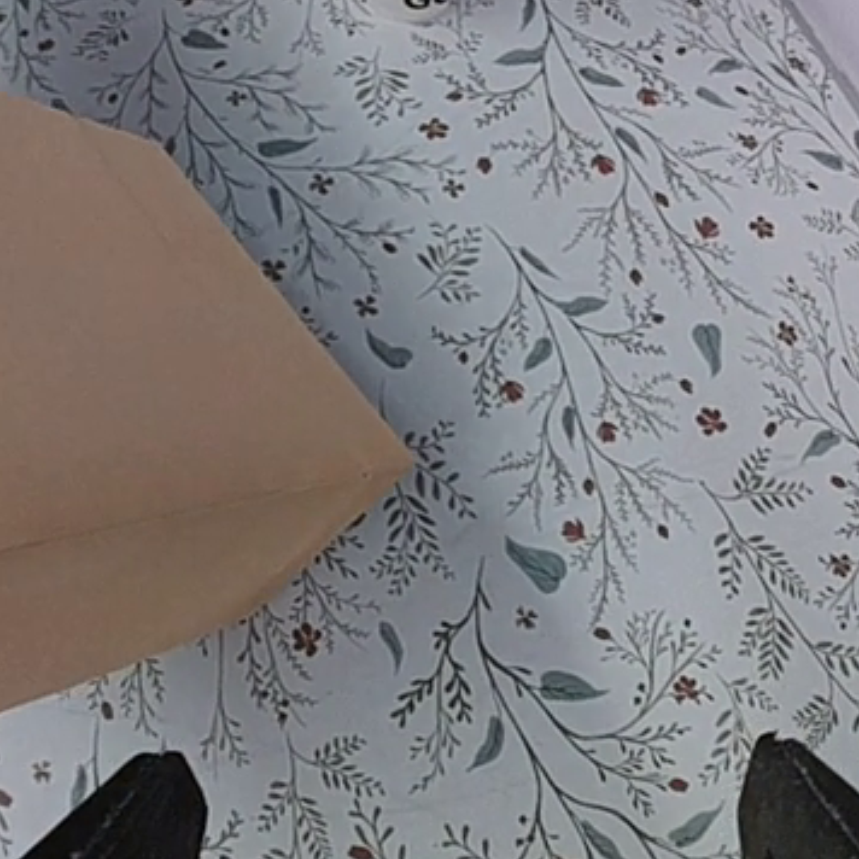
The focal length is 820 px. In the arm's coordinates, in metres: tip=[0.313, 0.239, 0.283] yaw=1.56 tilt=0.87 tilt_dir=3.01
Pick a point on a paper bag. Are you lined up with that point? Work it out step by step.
Paper bag: pixel (20, 435)
Spot straight below the gripper: (377, 743)
Error right in the picture ≈ -0.095 m
Error up in the picture ≈ 0.071 m
Picture right, in the arm's axes = (cos(yaw), sin(yaw)) = (cos(1.56), sin(1.56)) = (0.011, 1.000)
Picture up, in the arm's axes = (-sin(yaw), cos(yaw)) = (-1.000, 0.011)
Move = error right × picture right + error up × picture up = -0.095 × (0.011, 1.000) + 0.071 × (-1.000, 0.011) = (-0.072, -0.094) m
New position = tip + move = (0.313, 0.239) + (-0.072, -0.094) = (0.241, 0.145) m
Length of the move = √((-0.072)² + (-0.094)²) = 0.118 m
Lined up (within 0.02 m)? 0.118 ≥ 0.02, so no
